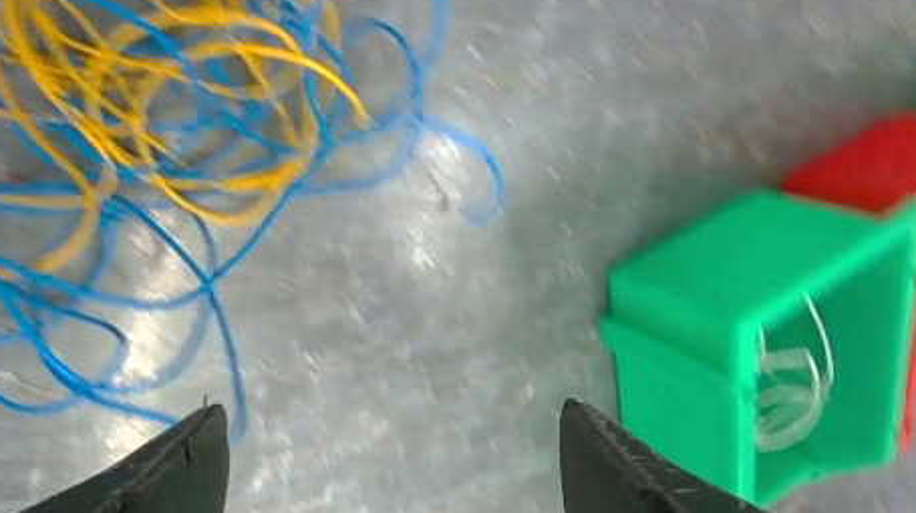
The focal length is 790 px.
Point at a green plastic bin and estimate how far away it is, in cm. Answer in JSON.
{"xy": [727, 282], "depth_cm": 31.1}
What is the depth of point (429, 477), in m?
0.34
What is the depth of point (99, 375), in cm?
24.7
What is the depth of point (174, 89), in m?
0.23
